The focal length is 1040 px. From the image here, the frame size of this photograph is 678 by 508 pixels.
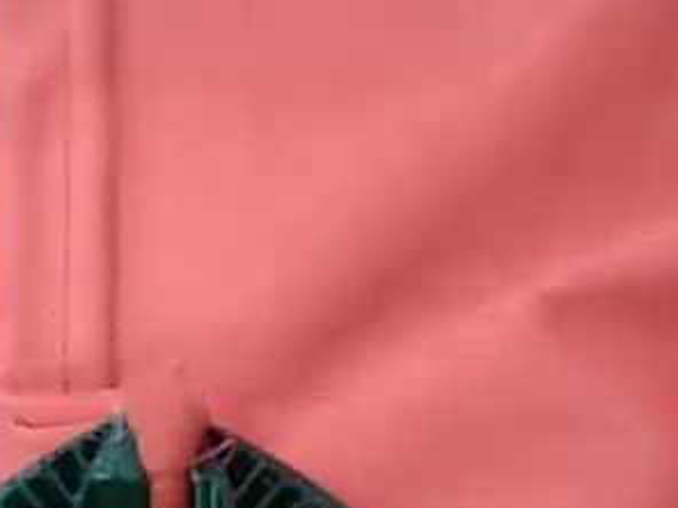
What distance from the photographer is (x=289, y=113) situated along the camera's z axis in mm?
155

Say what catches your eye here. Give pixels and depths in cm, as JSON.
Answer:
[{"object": "red shirt", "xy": [468, 147], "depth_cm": 15.3}]

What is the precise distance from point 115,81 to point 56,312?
0.036 metres

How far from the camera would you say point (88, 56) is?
15.3cm

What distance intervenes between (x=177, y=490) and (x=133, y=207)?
0.157ft

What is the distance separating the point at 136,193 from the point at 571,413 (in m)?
0.070

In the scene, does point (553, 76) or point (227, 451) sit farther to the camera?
point (553, 76)

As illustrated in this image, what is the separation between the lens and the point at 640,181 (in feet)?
0.510

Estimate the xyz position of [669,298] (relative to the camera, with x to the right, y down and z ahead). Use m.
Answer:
(0.046, 0.006, 0.152)

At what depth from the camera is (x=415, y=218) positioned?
0.153 m

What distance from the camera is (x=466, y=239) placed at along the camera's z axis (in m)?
0.154

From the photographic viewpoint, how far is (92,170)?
15.3cm

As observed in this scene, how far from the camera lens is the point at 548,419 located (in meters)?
0.151

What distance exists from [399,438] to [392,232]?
0.029 meters

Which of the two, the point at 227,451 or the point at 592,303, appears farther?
the point at 592,303

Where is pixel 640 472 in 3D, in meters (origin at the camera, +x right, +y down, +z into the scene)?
(0.041, 0.030, 0.150)

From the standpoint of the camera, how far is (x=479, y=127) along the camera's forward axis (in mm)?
153

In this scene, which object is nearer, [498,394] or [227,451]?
[227,451]
